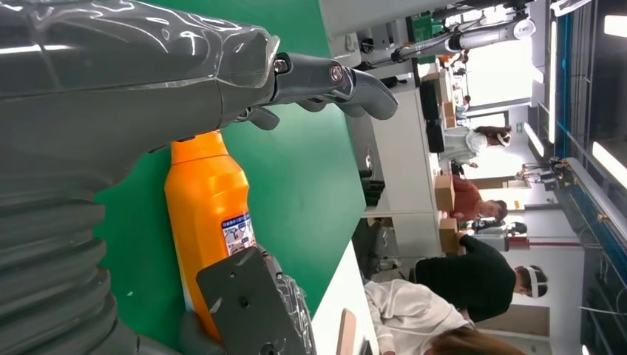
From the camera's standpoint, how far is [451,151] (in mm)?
2537

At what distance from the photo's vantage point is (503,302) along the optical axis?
161.1cm
